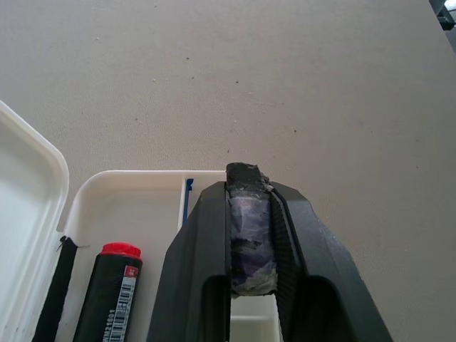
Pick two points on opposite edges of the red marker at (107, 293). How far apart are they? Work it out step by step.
Actual span ≈ 2.2 cm
Opposite edges: (87, 289), (132, 299)
Apparent span = √((132 − 87)² + (299 − 289)²) = 46 px
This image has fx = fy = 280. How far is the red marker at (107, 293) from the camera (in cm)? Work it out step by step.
Distance from the camera = focal length × actual span / apparent span = 280 × 2.2 / 46 = 13.4 cm
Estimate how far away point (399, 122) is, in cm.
20.6
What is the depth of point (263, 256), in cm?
7.3
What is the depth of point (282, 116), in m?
0.209
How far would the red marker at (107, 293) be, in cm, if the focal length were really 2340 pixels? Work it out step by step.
Distance from the camera = focal length × actual span / apparent span = 2340 × 2.2 / 46 = 111.9 cm
